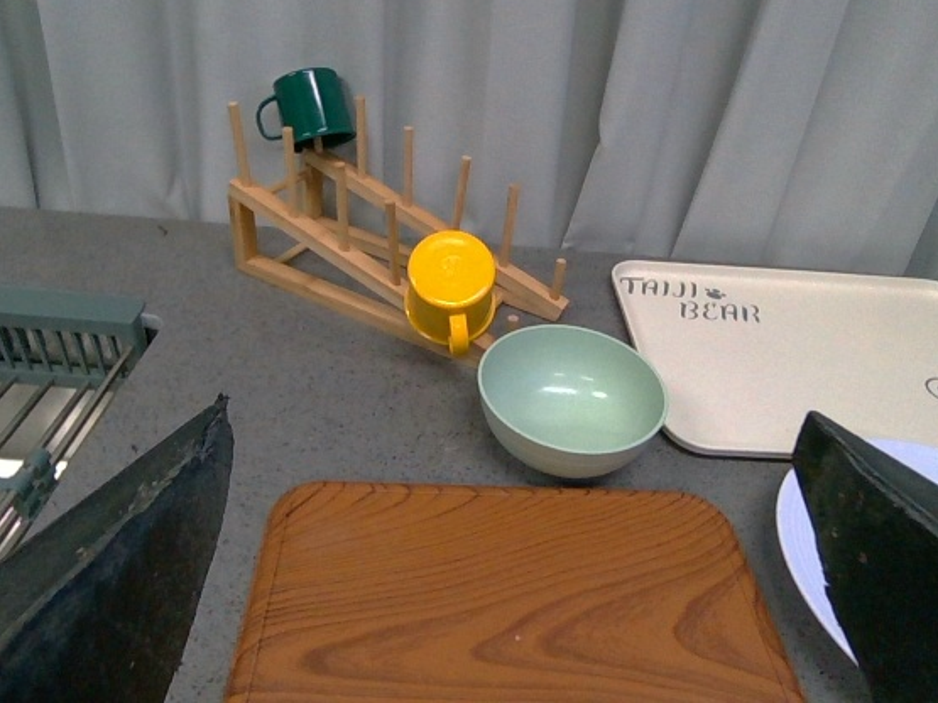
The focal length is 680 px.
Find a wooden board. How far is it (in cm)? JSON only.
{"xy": [497, 604], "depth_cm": 39.1}
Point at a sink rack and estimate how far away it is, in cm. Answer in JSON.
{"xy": [7, 401], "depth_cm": 60.5}
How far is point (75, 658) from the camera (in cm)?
6.5
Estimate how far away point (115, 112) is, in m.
0.714
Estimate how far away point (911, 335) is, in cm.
68.0
